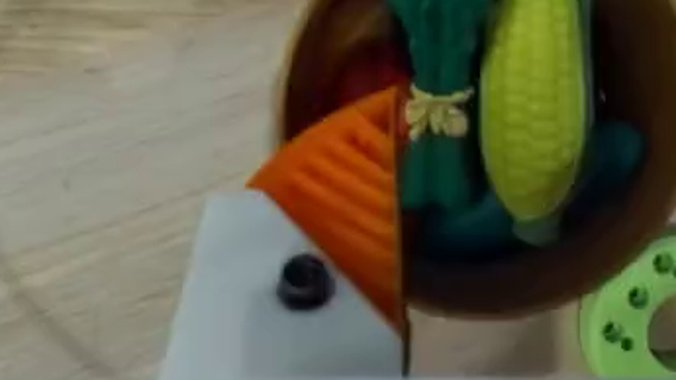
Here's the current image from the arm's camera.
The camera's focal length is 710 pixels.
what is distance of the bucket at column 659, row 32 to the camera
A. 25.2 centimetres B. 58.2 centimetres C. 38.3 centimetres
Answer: A. 25.2 centimetres
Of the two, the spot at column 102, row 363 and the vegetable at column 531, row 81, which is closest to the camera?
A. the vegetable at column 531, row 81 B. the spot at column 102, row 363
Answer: A. the vegetable at column 531, row 81
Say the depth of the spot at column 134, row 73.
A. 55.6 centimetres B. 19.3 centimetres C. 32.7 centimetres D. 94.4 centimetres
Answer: C. 32.7 centimetres
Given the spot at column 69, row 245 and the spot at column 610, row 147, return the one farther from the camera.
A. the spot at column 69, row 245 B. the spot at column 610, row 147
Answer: A. the spot at column 69, row 245
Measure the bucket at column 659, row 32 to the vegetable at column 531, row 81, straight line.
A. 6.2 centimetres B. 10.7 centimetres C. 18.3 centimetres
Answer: A. 6.2 centimetres
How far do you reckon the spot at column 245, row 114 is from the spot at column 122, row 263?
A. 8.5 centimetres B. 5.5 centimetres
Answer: A. 8.5 centimetres
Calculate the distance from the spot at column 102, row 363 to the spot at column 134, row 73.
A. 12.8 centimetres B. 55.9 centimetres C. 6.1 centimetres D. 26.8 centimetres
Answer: A. 12.8 centimetres
